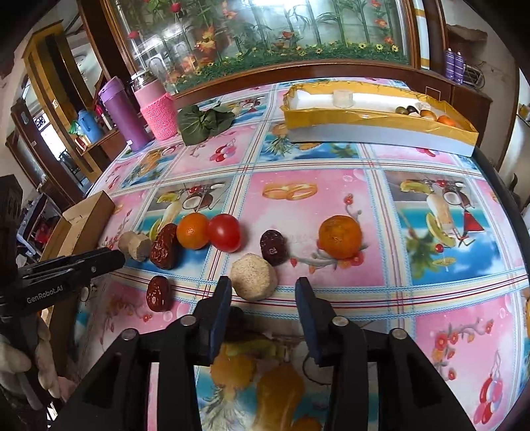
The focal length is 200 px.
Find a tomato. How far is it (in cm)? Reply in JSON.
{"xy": [223, 226], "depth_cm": 15.5}
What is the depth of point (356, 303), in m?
0.12
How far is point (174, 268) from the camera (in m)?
0.17
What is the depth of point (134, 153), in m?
0.43
